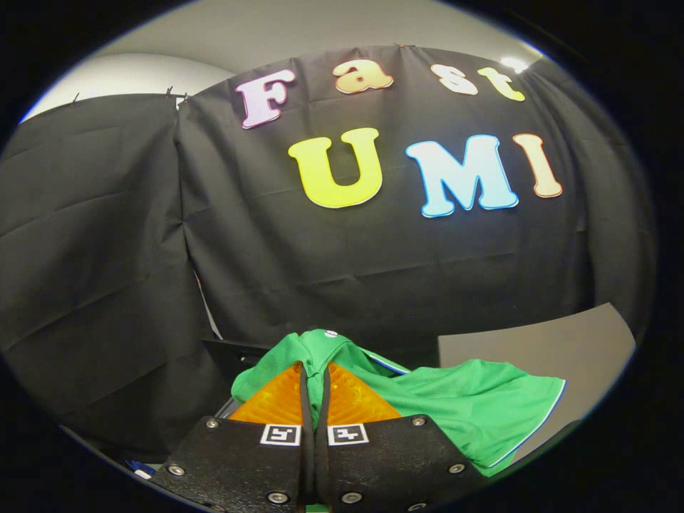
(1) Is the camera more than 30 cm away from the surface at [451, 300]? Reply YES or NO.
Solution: YES
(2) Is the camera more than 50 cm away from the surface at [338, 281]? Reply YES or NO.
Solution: YES
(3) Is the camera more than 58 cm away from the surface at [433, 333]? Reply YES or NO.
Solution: YES
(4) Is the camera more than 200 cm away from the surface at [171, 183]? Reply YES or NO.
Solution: NO
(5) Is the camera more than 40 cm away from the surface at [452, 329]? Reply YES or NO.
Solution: YES
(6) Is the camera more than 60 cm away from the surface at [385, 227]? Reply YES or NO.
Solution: YES
